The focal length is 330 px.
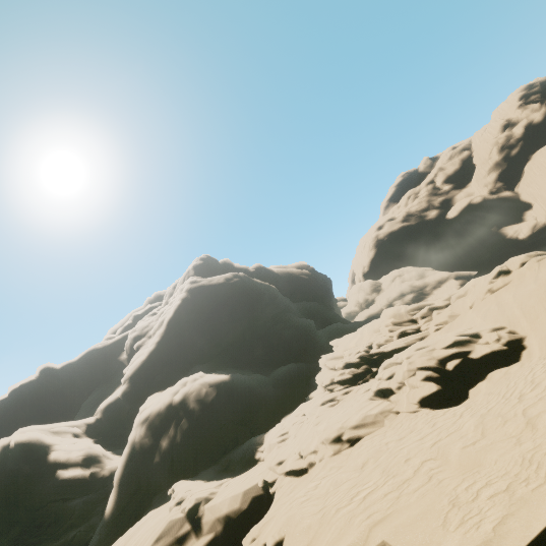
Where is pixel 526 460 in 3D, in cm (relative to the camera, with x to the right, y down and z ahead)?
(333, 251, 442)

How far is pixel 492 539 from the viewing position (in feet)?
9.88

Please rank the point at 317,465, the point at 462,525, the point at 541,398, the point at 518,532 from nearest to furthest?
the point at 518,532
the point at 462,525
the point at 541,398
the point at 317,465

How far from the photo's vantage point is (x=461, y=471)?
550cm

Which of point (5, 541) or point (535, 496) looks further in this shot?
point (5, 541)

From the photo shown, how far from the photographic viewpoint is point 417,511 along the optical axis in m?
4.41

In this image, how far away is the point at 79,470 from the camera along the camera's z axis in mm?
21654

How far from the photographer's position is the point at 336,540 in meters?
5.29

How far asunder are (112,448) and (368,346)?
2586 cm

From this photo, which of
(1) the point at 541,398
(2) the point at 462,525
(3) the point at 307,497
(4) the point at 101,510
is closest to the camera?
(2) the point at 462,525

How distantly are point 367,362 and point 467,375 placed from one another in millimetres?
7312

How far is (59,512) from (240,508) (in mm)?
16955

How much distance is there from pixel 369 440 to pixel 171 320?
32.9 meters

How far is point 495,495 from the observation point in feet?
12.7

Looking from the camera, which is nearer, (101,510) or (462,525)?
(462,525)

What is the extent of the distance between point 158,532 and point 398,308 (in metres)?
18.4

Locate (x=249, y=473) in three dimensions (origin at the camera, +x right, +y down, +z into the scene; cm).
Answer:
(-134, 1113, 1743)

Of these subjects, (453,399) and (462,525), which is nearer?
(462,525)

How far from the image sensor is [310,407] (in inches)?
788

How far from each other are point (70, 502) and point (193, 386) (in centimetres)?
1181

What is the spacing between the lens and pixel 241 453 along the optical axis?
67.0ft

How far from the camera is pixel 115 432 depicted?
3096cm

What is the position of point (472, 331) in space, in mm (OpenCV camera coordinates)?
(7468, 2316, 12666)
